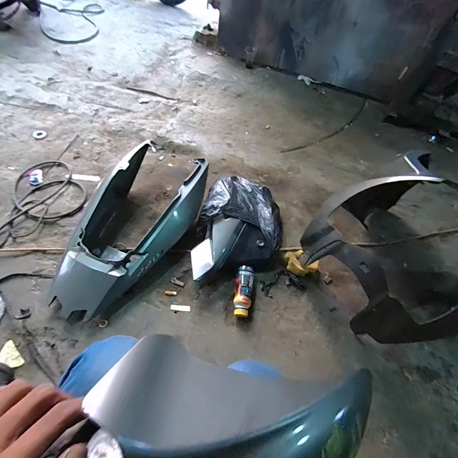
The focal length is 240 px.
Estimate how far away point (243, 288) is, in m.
0.70
